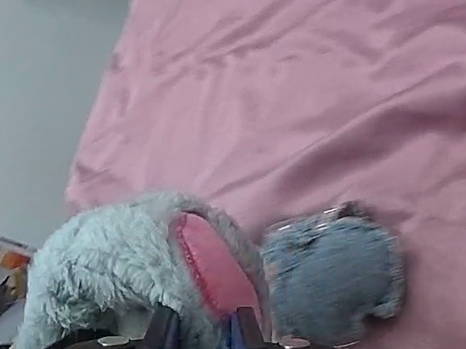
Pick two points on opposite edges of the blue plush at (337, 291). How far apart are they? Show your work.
True span ~ 5.8 cm
Endpoints: (326, 217), (345, 344)
Apparent span = sqrt((345 - 326)**2 + (344 - 217)**2) = 128 px
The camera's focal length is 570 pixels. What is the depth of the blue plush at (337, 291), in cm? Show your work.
Distance = focal length * true span / apparent span = 570 * 5.8 / 128 = 25.8 cm
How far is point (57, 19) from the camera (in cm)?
156.8
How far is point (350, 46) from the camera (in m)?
0.342
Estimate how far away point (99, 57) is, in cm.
164.5
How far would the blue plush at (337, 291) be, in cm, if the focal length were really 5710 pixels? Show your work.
Distance = focal length * true span / apparent span = 5710 * 5.8 / 128 = 258.7 cm
